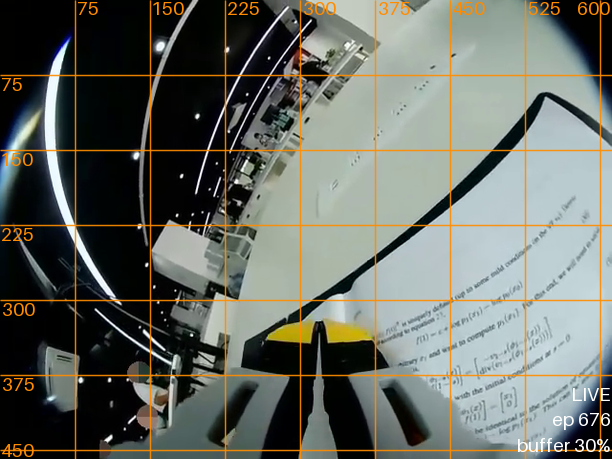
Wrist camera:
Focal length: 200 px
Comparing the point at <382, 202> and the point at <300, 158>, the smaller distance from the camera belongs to the point at <382, 202>.
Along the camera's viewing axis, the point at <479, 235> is 6.3 cm out.
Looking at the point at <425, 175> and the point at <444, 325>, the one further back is the point at <425, 175>.
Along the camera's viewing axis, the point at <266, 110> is 480.5 cm out.
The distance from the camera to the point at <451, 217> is 7.9 cm.
